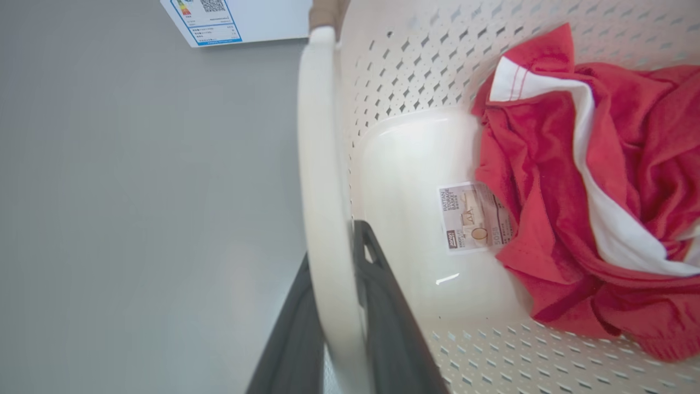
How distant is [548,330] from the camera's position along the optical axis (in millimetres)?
182

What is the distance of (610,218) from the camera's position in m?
0.14

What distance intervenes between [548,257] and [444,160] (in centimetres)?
10.0

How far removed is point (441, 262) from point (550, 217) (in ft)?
0.27

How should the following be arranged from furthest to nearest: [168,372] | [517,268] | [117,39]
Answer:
[117,39] → [168,372] → [517,268]

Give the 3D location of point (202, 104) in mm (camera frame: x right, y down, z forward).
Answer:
(-120, -68, 218)

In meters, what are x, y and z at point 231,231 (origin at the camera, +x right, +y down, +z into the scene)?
(-0.092, 0.035, 0.210)

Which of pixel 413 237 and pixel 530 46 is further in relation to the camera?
pixel 413 237

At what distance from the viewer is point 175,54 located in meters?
0.22

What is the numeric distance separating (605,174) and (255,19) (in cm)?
26.2

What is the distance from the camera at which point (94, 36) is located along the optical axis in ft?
0.77

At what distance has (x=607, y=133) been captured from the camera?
14.5 centimetres

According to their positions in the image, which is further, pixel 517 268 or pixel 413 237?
pixel 413 237

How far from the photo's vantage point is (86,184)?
0.671ft

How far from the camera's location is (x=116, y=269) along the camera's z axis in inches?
7.88

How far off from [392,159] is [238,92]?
0.14 m

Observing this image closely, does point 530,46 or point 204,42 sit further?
point 204,42

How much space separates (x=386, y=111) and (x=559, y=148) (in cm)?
11.8

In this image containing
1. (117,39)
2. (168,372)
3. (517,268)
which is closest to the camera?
(517,268)

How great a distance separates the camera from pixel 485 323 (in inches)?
7.73

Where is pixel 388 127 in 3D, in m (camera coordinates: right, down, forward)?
(0.033, -0.049, 0.218)

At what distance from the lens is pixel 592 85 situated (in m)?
0.15

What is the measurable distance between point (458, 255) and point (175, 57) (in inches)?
11.29
